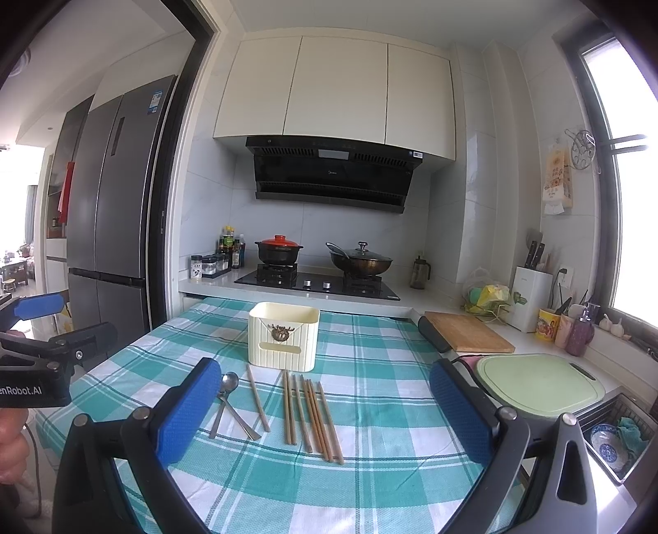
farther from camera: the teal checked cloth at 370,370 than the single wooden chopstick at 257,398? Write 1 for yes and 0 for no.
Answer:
1
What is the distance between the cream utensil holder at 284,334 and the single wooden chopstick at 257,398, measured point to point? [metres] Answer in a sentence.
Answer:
From the cream utensil holder at 284,334 to the single wooden chopstick at 257,398 it is 0.16 m.
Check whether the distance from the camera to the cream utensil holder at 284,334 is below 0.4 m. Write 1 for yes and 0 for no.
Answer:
0
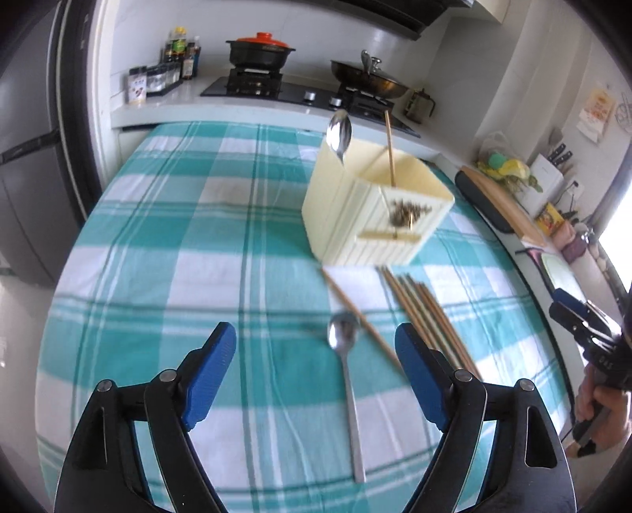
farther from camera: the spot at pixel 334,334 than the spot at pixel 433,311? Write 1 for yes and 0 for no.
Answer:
0
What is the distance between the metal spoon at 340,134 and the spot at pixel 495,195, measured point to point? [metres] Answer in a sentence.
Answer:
From the metal spoon at 340,134 to the spot at pixel 495,195 it is 0.56 m.
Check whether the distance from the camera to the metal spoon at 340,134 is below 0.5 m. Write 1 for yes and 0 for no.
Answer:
1
